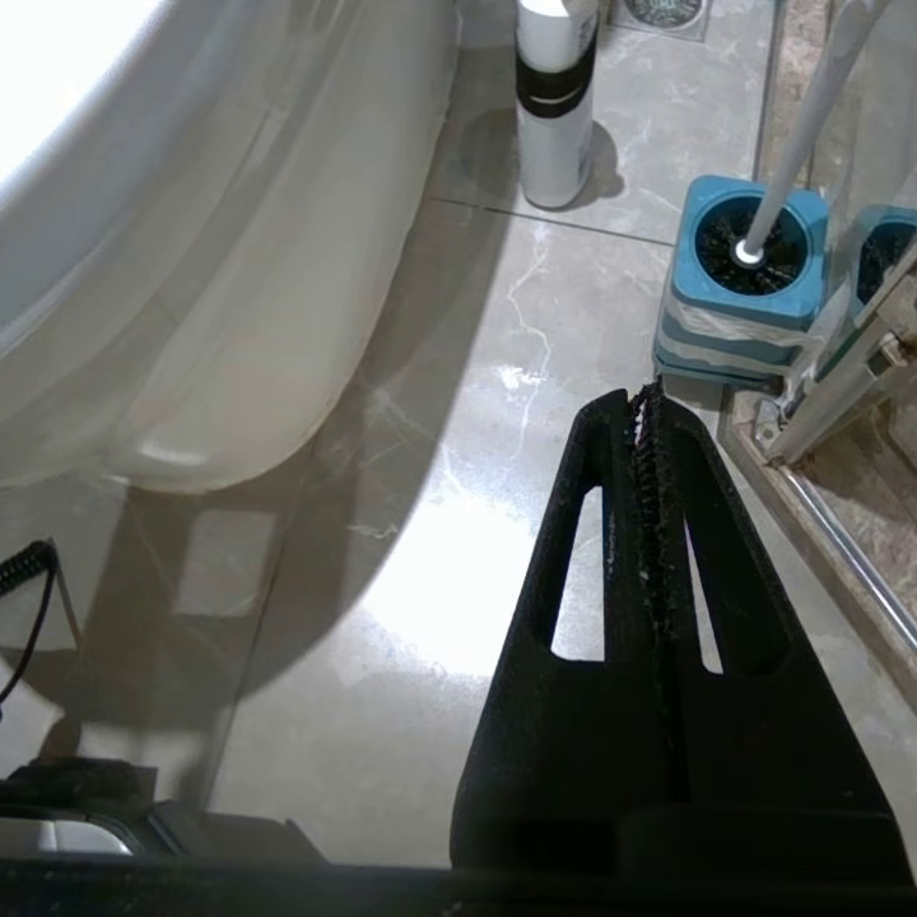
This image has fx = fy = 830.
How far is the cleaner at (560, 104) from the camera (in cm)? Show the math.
Real size ≈ 5.7 cm
Opposite edges: (517, 104), (592, 104)
Apparent size = 592 - 517 = 75 px
Distance = focal length × real size / apparent size = 830 × 5.7 / 75 = 63.1 cm
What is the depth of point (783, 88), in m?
0.722
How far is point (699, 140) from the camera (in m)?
0.757
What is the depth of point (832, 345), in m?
0.513
